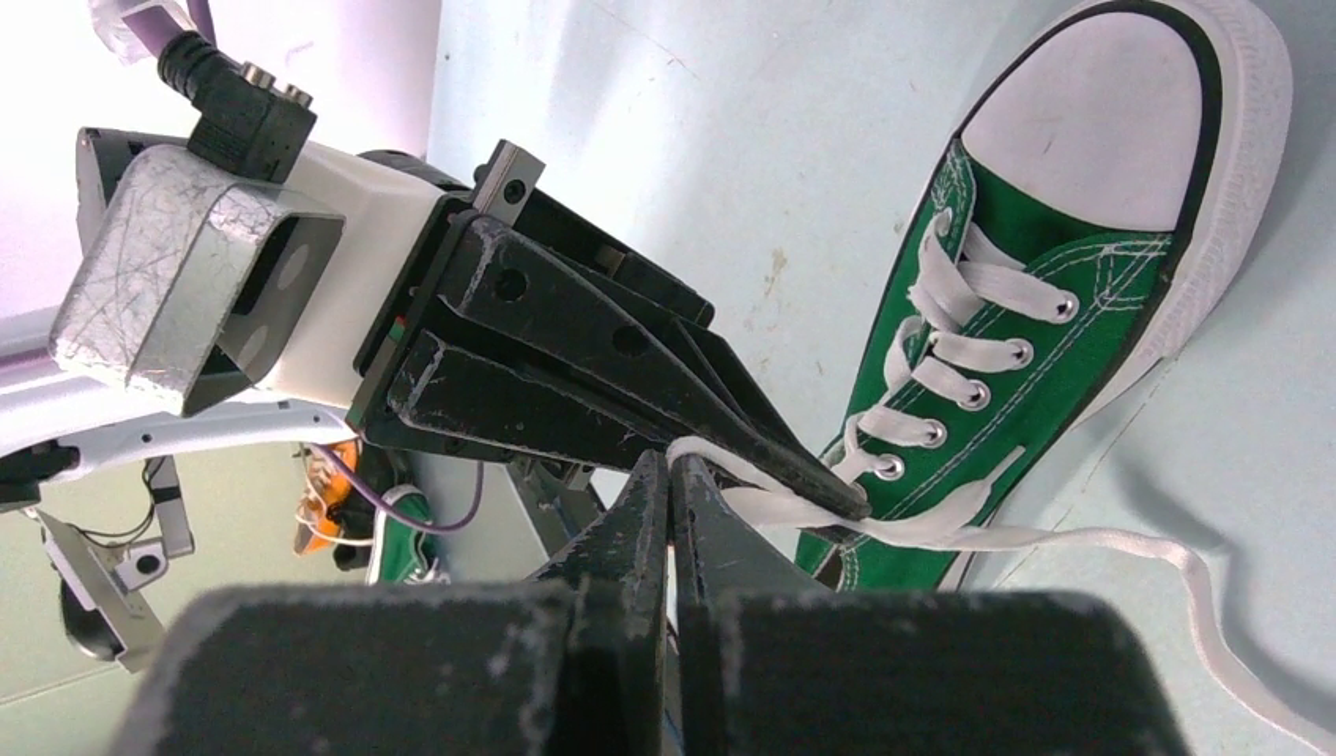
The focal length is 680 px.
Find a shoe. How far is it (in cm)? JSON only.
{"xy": [1083, 227], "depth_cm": 18.2}
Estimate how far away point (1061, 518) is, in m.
0.242
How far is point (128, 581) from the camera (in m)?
0.838
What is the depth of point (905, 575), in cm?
24.1
